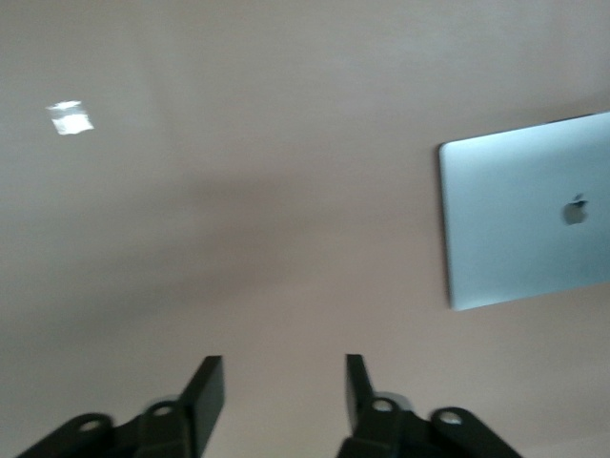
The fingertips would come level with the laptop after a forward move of 27.3 cm.
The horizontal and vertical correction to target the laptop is 26.5 cm right and 8.8 cm up.
